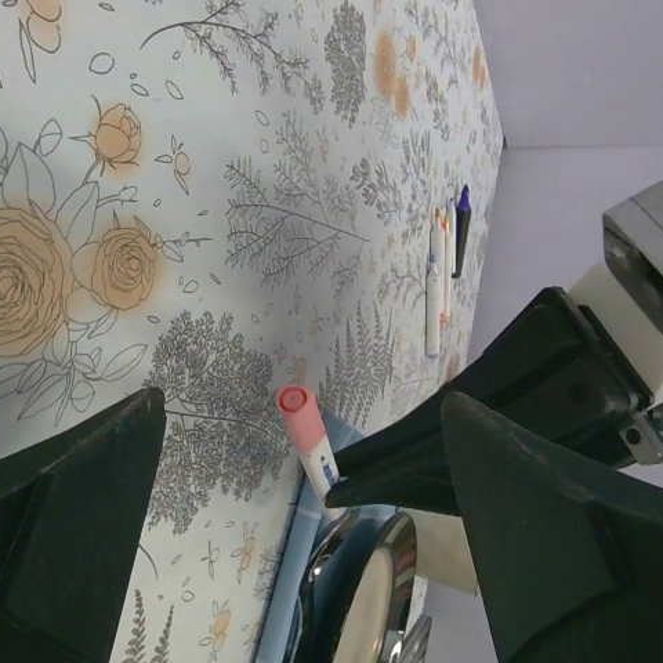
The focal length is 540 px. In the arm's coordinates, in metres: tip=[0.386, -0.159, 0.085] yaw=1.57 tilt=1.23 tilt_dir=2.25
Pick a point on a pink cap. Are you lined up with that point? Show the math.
Pink cap: pixel (297, 404)
Spot straight below the gripper: (120, 371)
Gap right in the image: about 0.020 m
Gap up in the image: about -0.010 m
Image right, in the arm's axes = (cos(yaw), sin(yaw)) = (cos(1.57), sin(1.57)) = (0.001, 1.000)
Image up, in the arm's axes = (-sin(yaw), cos(yaw)) = (-1.000, 0.001)
Move = gap right * image right + gap up * image up = 0.020 * (0.001, 1.000) + (-0.010) * (-1.000, 0.001) = (0.010, 0.020) m
New position = tip + move = (0.386, -0.159) + (0.010, 0.020) = (0.396, -0.139) m
Distance to move = sqrt(0.010^2 + 0.020^2) = 0.022 m
Lined up (within 0.02 m)? 0.022 >= 0.02, so no
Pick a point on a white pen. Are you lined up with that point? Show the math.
White pen: pixel (435, 245)
Spot straight below the gripper: (120, 371)
Gap right in the image: about 0.386 m
Gap up in the image: about 0.014 m
Image right, in the arm's axes = (cos(yaw), sin(yaw)) = (cos(1.57), sin(1.57)) = (0.001, 1.000)
Image up, in the arm's axes = (-sin(yaw), cos(yaw)) = (-1.000, 0.001)
Move = gap right * image right + gap up * image up = 0.386 * (0.001, 1.000) + 0.014 * (-1.000, 0.001) = (-0.014, 0.386) m
New position = tip + move = (0.386, -0.159) + (-0.014, 0.386) = (0.372, 0.227) m
Distance to move = sqrt((-0.014)^2 + 0.386^2) = 0.386 m
Lined up (within 0.02 m)? 0.386 >= 0.02, so no
